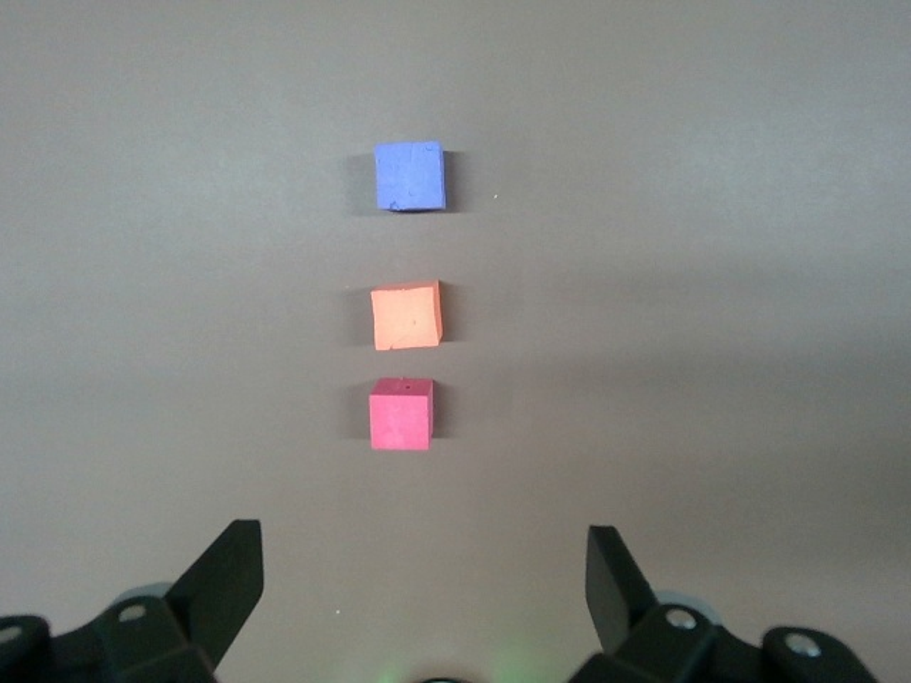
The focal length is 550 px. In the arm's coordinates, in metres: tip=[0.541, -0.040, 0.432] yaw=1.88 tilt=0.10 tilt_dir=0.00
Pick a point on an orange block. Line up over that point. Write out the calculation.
Orange block: pixel (404, 316)
Going straight down, the gripper lands at: (462, 330)
Error right in the picture ≈ -0.054 m
Error up in the picture ≈ 0.025 m
Picture right, in the arm's axes = (cos(yaw), sin(yaw)) = (cos(1.88), sin(1.88)) = (-0.304, 0.953)
Picture up, in the arm's axes = (-sin(yaw), cos(yaw)) = (-0.953, -0.304)
Move = error right * picture right + error up * picture up = -0.054 * (-0.304, 0.953) + 0.025 * (-0.953, -0.304) = (-0.007, -0.059) m
Goal = tip + move = (0.541, -0.040) + (-0.007, -0.059) = (0.534, -0.099) m
Distance to move = sqrt((-0.007)^2 + (-0.059)^2) = 0.059 m
Already lined up (within 0.02 m)? 0.059 >= 0.02, so no
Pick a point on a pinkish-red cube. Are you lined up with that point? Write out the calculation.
Pinkish-red cube: pixel (402, 417)
Going straight down, the gripper lands at: (462, 330)
Error right in the picture ≈ -0.062 m
Error up in the picture ≈ -0.080 m
Picture right, in the arm's axes = (cos(yaw), sin(yaw)) = (cos(1.88), sin(1.88)) = (-0.304, 0.953)
Picture up, in the arm's axes = (-sin(yaw), cos(yaw)) = (-0.953, -0.304)
Move = error right * picture right + error up * picture up = -0.062 * (-0.304, 0.953) + (-0.080) * (-0.953, -0.304) = (0.095, -0.035) m
Goal = tip + move = (0.541, -0.040) + (0.095, -0.035) = (0.636, -0.075) m
Distance to move = sqrt(0.095^2 + (-0.035)^2) = 0.101 m
Lined up (within 0.02 m)? 0.101 >= 0.02, so no
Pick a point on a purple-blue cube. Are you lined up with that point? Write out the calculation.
Purple-blue cube: pixel (410, 177)
Going straight down, the gripper lands at: (462, 330)
Error right in the picture ≈ -0.044 m
Error up in the picture ≈ 0.155 m
Picture right, in the arm's axes = (cos(yaw), sin(yaw)) = (cos(1.88), sin(1.88)) = (-0.304, 0.953)
Picture up, in the arm's axes = (-sin(yaw), cos(yaw)) = (-0.953, -0.304)
Move = error right * picture right + error up * picture up = -0.044 * (-0.304, 0.953) + 0.155 * (-0.953, -0.304) = (-0.134, -0.089) m
Goal = tip + move = (0.541, -0.040) + (-0.134, -0.089) = (0.407, -0.129) m
Distance to move = sqrt((-0.134)^2 + (-0.089)^2) = 0.161 m
Lined up (within 0.02 m)? 0.161 >= 0.02, so no
